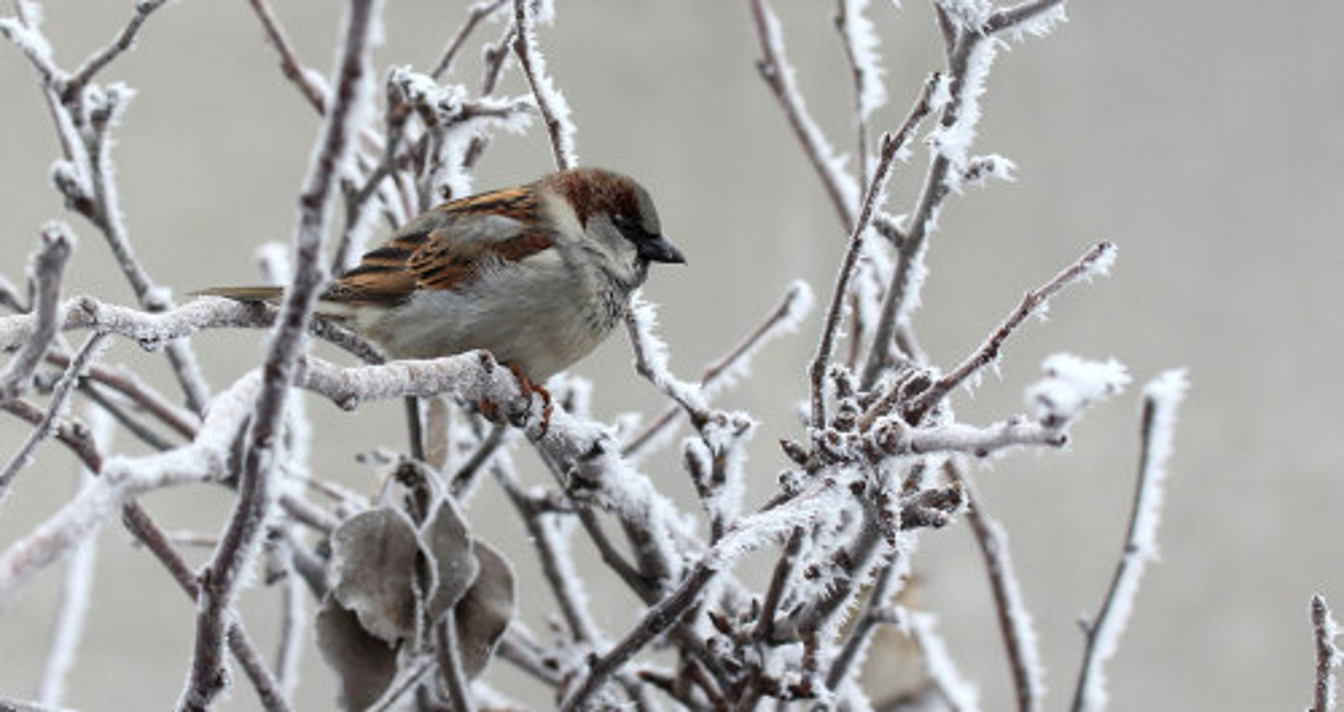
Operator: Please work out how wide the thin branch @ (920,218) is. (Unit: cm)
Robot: 0.7 cm
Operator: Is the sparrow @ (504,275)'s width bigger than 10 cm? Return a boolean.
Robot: False
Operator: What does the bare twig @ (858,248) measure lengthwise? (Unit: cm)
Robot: 9.2 cm
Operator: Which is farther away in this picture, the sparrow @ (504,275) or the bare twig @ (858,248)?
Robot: The sparrow
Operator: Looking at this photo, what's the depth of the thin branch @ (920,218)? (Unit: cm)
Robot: 60.3 cm
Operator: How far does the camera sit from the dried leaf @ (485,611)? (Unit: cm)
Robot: 61.9 cm
